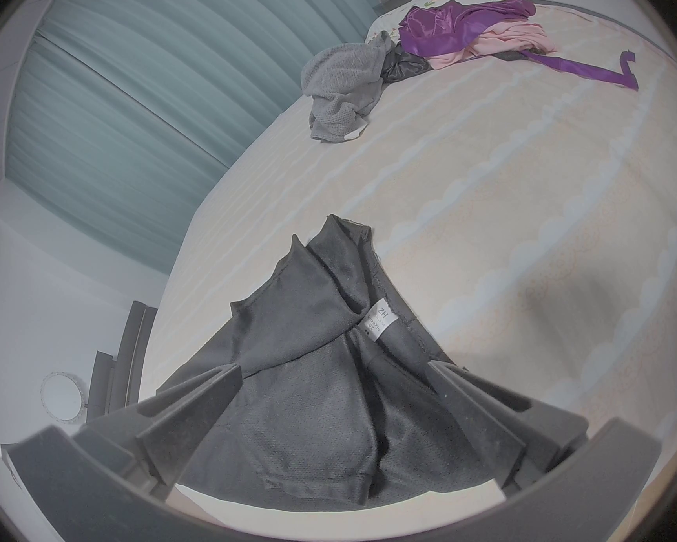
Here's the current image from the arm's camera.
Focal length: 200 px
The z-distance from the camera to the point at <336, 244> is 17.9 cm.
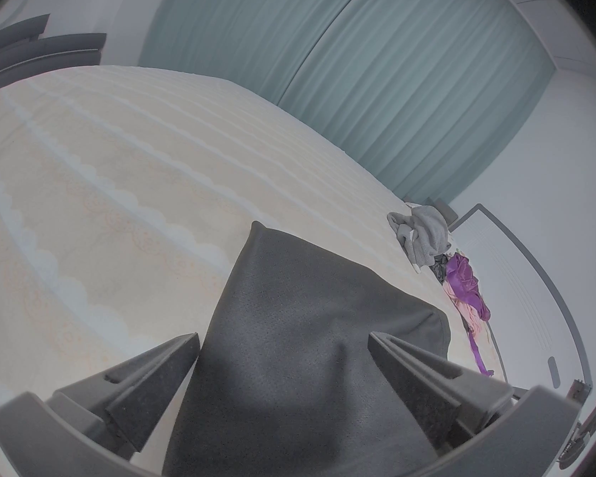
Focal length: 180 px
The z-distance from the camera to the point at <121, 205> is 10.3 cm.
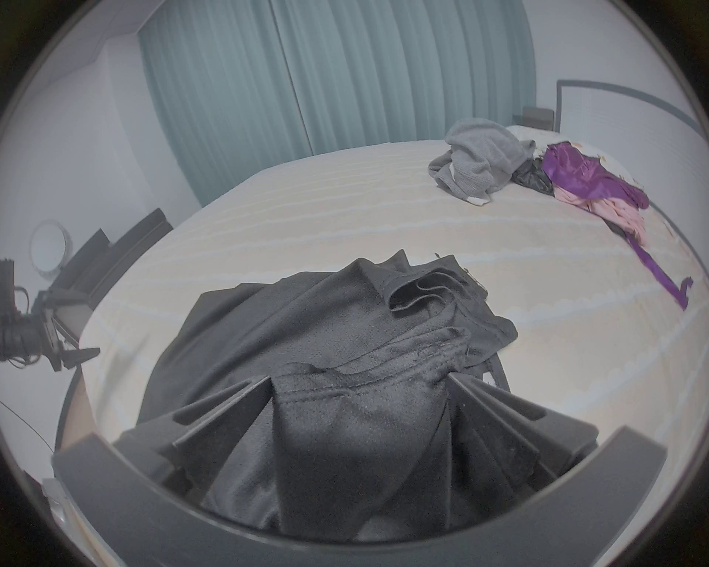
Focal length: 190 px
The z-distance from the camera to the point at <359, 171> is 49.5 cm.
